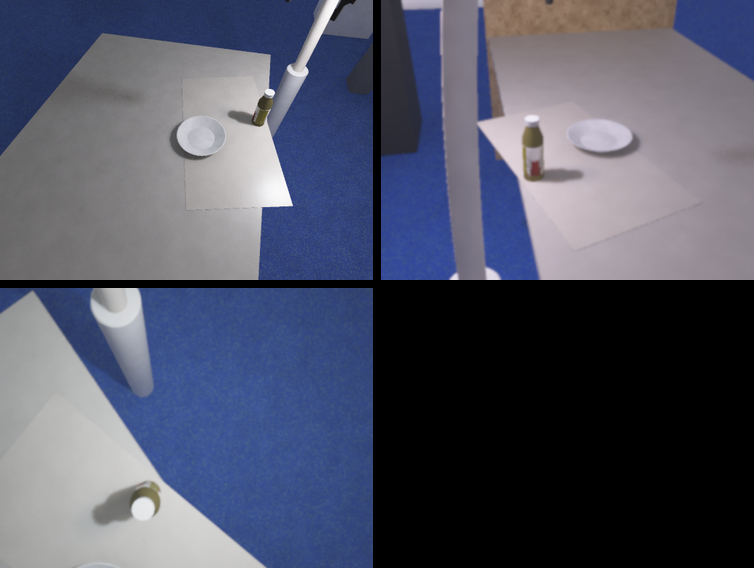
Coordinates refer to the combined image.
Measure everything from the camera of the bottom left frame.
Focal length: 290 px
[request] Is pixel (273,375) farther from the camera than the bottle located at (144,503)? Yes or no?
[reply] Yes.
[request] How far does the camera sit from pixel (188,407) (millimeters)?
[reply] About 1205 millimeters.
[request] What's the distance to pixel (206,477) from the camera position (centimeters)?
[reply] About 118.8 centimeters.
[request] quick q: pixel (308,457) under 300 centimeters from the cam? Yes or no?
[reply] Yes.
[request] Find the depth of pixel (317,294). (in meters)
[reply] About 1.284 meters.
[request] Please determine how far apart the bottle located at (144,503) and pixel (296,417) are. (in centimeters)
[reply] About 100.7 centimeters.
